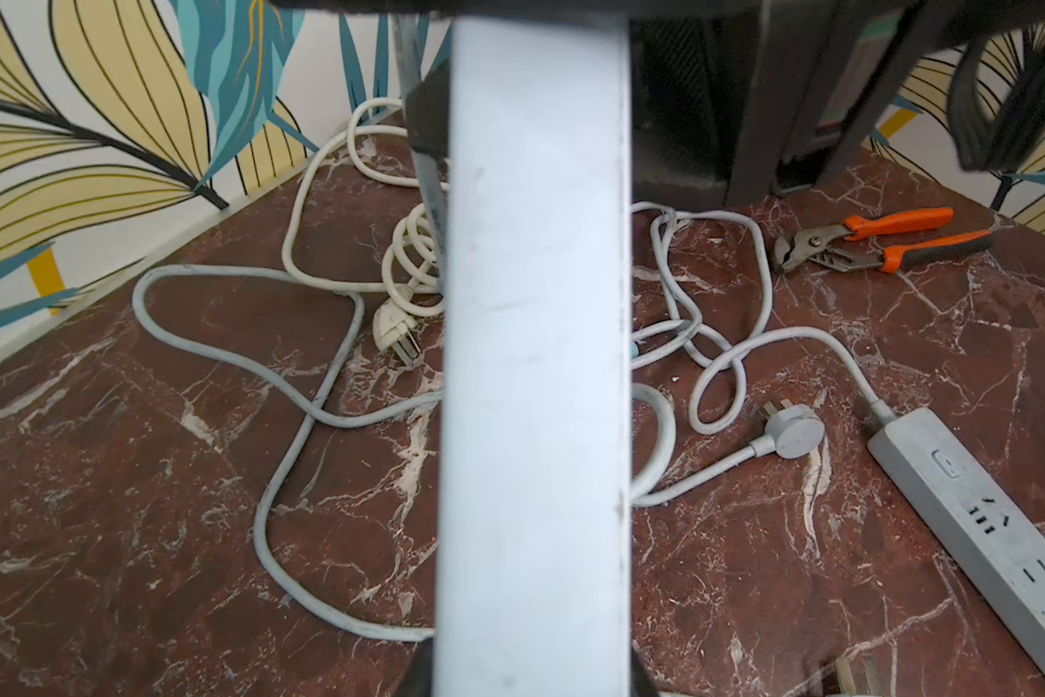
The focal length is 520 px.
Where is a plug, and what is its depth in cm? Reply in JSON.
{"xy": [393, 325], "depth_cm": 40.0}
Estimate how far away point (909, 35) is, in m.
0.069
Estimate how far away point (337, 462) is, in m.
0.377
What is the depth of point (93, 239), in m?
0.452
